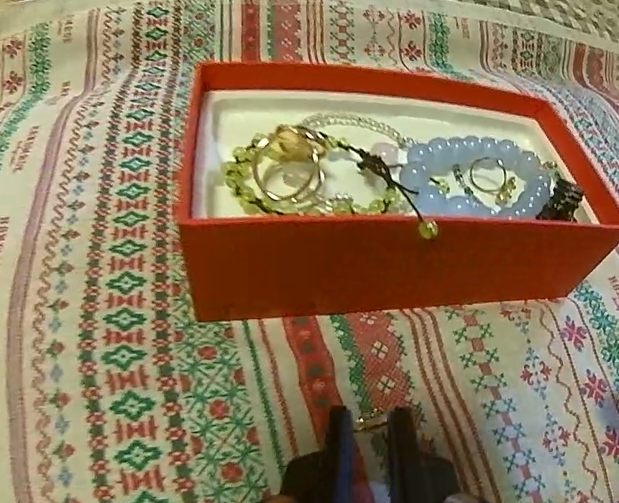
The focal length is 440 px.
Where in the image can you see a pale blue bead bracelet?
[458, 195]

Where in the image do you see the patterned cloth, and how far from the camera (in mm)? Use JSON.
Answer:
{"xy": [26, 361], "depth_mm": 142}

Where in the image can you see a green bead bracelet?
(241, 181)

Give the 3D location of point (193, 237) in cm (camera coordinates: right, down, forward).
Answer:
(-3.4, -0.5, 12.6)

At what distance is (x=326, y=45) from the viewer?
310mm

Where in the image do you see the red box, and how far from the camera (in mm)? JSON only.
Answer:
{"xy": [386, 268], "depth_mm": 153}

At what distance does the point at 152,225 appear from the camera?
0.190m

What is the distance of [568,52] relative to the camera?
347 mm

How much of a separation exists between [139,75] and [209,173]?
165mm

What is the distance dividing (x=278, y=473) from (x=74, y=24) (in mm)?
318

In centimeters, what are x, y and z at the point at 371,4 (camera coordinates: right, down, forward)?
(4.2, -19.7, 31.1)

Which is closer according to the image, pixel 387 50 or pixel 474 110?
pixel 474 110

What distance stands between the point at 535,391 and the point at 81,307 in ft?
0.617

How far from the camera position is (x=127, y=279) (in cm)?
17.0

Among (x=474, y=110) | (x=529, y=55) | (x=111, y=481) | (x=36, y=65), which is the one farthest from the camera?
(x=529, y=55)

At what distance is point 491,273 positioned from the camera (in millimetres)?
166

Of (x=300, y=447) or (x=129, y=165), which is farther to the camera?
(x=129, y=165)

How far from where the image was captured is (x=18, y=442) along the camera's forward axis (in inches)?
4.92

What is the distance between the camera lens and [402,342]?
0.168 metres

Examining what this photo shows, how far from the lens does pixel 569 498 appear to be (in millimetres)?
133

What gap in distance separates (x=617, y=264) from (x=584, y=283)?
3.3 cm
